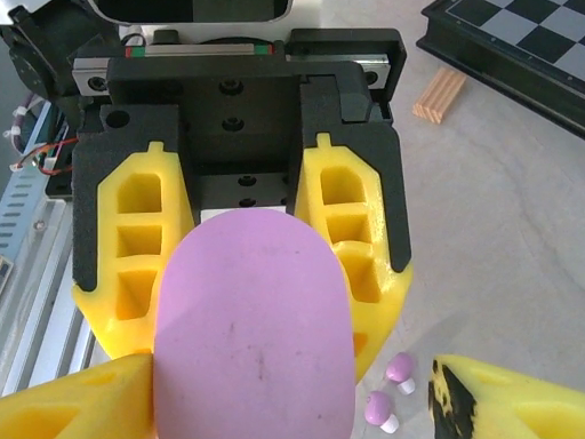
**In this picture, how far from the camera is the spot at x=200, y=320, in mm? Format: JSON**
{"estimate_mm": 84}

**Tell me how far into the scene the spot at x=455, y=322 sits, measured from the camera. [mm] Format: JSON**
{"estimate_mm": 337}

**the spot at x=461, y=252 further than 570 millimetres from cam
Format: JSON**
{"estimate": false}

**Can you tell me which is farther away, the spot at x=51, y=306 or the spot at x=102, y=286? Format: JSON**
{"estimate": "spot at x=51, y=306"}

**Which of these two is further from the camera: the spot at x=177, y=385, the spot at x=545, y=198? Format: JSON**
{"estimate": "spot at x=545, y=198"}

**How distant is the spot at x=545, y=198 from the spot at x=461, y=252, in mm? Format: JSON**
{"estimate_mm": 93}

